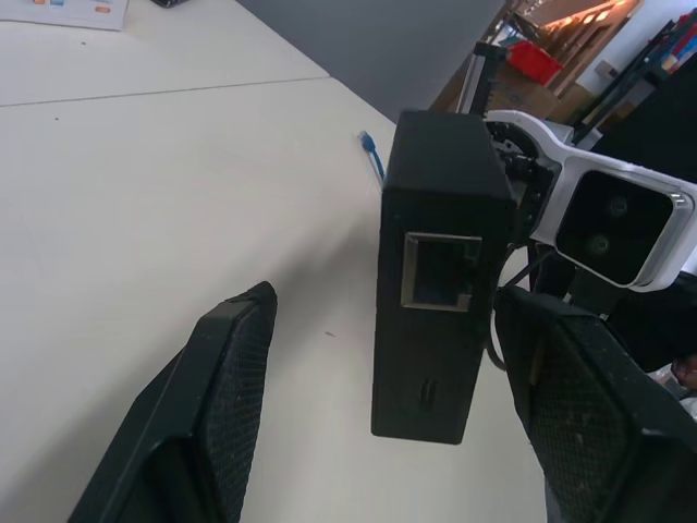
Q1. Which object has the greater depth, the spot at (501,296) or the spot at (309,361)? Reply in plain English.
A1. Of the spot at (501,296) and the spot at (309,361), the one sitting further away is the spot at (309,361).

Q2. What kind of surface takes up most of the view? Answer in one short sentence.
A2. It is a plain, off-white tabletop.

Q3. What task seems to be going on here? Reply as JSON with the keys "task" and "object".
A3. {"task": "grasping or releasing an object with a gripper", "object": "black box-shaped object with a small framed window"}

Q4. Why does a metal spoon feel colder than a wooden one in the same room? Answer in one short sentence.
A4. Metal conducts heat away from your hand faster than wood does.

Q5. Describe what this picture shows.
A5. A tall black box-shaped object with a small framed window stands between two black gripper fingers, with a white and black device behind it and a pale tabletop below.

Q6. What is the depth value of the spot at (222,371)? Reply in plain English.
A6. The camera sees the spot at (222,371) at a depth of 67 mm.

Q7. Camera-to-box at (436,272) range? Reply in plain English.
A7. The box at (436,272) sits 81 mm from the camera.

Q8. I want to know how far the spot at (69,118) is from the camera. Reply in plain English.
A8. From the lens, the spot at (69,118) is about 255 mm away.

